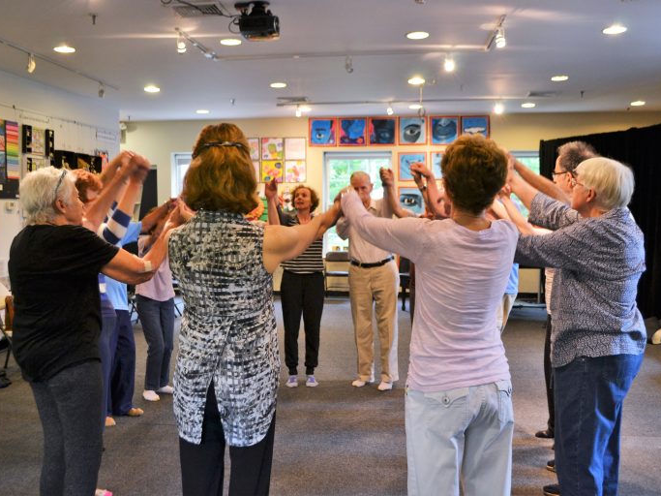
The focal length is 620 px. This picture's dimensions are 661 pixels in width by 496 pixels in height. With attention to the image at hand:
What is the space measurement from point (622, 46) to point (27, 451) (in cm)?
582

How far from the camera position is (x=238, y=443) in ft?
6.04

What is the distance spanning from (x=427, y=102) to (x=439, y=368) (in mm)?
7470

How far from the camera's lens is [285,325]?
4.99 meters

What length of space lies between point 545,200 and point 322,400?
9.21 feet

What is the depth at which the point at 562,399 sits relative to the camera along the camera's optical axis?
88.5 inches

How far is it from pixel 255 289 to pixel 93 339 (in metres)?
0.75

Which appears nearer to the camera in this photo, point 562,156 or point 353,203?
point 353,203

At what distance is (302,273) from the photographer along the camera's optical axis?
494cm

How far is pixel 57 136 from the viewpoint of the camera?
24.8ft

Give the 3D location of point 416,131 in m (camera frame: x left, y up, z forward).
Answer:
(-1.42, 1.92, 10.16)

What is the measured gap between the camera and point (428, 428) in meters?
1.78

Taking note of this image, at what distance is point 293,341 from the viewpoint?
4.96 meters

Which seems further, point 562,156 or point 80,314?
point 562,156

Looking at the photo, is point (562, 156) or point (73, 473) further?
point (562, 156)

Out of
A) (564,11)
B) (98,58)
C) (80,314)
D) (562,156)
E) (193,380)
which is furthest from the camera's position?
(98,58)

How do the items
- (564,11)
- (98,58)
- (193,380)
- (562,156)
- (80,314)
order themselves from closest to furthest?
(193,380) < (80,314) < (562,156) < (564,11) < (98,58)

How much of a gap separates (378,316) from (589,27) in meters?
2.92

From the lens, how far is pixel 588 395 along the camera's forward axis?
2.18 m

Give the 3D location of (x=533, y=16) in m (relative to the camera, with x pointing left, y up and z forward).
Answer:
(-1.57, 1.78, 4.75)

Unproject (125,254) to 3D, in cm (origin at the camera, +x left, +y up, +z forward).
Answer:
(72, -2, 216)

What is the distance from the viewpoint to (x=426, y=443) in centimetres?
178

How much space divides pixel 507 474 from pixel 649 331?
252 inches
